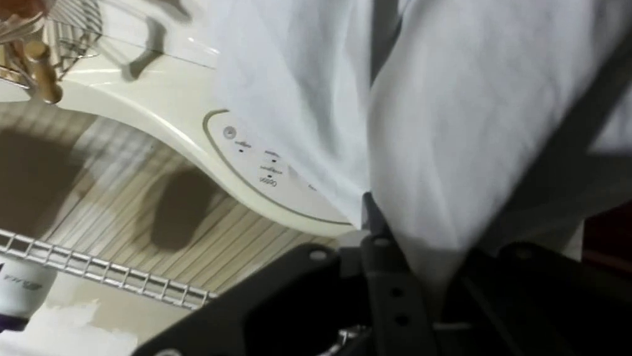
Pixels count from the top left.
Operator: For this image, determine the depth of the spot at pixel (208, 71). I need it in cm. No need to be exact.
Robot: About 64 centimetres.
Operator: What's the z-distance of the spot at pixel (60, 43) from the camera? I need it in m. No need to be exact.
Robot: It's about 0.64 metres away.
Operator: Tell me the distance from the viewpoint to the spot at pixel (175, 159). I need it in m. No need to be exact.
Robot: Looks like 0.97 metres.
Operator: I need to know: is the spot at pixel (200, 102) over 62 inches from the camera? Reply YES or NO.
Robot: NO
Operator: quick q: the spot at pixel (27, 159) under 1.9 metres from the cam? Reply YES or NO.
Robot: YES
